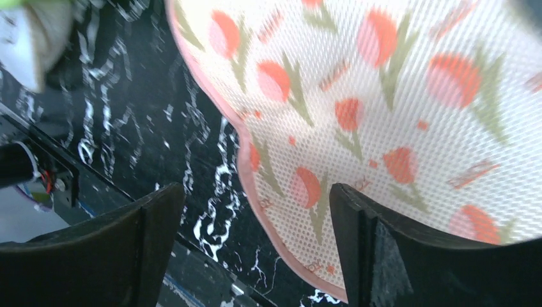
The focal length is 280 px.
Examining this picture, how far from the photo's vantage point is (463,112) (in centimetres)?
13.6

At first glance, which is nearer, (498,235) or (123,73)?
(498,235)

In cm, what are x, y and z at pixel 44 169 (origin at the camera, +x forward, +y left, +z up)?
(41.1, 34.0, -2.0)

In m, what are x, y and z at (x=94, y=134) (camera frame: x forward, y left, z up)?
(0.344, 0.221, 0.027)

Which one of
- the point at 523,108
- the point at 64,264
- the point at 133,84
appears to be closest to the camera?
the point at 64,264

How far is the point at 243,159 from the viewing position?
0.20 metres

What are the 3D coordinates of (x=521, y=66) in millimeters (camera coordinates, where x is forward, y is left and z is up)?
(126, -115, 41)

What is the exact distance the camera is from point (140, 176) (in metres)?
0.32

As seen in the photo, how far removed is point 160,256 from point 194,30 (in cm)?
14.1

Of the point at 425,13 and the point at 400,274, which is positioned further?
the point at 425,13

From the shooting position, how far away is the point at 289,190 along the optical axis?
181mm

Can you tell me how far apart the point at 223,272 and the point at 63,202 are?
295 mm

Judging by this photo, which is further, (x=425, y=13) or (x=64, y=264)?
(x=425, y=13)

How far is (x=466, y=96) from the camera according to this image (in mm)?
135

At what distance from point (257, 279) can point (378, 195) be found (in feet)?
0.57

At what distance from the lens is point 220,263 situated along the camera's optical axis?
0.30m

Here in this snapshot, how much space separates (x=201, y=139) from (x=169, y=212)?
14.8 cm

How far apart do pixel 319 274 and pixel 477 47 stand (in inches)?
6.03

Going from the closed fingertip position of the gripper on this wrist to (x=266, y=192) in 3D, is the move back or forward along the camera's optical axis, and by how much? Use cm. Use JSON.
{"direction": "forward", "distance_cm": 3.7}

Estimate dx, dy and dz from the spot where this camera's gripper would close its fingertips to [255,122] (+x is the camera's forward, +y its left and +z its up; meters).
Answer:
(0.039, 0.003, 0.040)

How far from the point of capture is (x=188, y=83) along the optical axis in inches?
10.11

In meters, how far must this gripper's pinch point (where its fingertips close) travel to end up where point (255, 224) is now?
0.12

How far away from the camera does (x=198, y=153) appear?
27.3cm

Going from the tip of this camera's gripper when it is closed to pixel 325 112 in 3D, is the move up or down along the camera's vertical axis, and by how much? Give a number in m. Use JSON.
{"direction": "up", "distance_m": 0.044}

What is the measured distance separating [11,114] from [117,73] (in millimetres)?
283

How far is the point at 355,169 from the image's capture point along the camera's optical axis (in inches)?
6.52

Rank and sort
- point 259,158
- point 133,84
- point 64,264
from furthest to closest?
point 133,84 → point 259,158 → point 64,264
